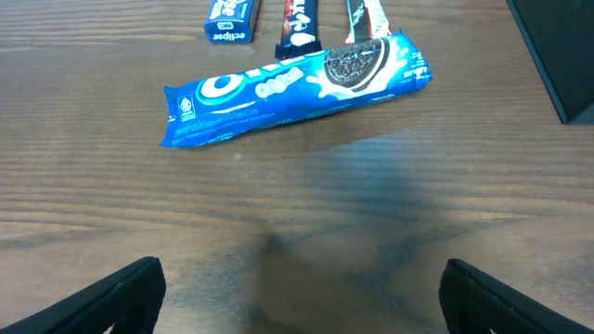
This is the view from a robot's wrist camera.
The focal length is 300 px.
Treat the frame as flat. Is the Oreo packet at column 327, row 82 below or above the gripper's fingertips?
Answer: Above.
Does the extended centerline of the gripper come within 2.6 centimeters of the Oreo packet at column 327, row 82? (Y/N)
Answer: N.
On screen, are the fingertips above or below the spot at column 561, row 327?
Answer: Above.
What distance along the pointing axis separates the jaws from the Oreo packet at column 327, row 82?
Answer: 127 millimeters.
